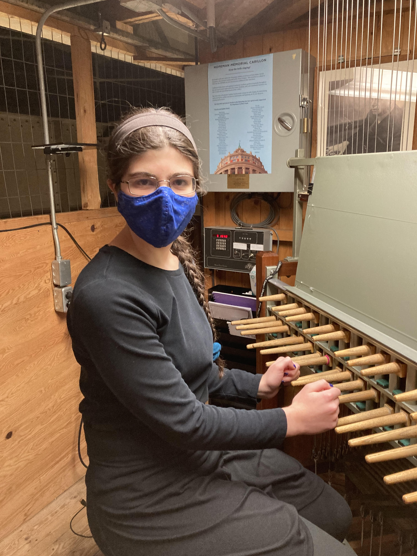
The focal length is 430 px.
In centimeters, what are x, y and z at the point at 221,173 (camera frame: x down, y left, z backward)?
(-50, -6, -201)

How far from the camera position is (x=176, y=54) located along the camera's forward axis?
2.25 m

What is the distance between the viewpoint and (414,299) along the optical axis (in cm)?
91

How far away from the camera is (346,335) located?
1.06 meters

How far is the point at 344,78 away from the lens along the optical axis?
1703 millimetres

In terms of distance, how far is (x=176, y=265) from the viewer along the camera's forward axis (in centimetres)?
103

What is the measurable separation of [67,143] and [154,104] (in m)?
0.89

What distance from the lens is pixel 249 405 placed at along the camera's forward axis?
1.55 metres

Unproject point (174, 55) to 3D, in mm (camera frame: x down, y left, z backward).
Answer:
(-1173, 180, -2247)

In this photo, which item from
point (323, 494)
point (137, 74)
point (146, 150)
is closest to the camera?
point (146, 150)

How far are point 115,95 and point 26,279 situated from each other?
954 millimetres

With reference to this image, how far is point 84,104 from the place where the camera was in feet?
5.87

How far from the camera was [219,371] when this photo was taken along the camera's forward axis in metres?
1.20

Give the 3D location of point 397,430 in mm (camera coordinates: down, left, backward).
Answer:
(277, -343, -772)

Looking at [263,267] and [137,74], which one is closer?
[263,267]

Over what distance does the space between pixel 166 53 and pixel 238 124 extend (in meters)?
0.66

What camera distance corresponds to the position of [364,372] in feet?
2.88

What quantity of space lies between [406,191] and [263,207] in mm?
1235

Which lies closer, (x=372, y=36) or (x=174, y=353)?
(x=174, y=353)

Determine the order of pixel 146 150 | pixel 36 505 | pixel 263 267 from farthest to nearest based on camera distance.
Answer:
pixel 36 505, pixel 263 267, pixel 146 150

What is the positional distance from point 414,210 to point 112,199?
1.41 meters

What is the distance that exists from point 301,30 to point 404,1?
17.0 inches

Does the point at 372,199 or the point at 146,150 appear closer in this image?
the point at 146,150
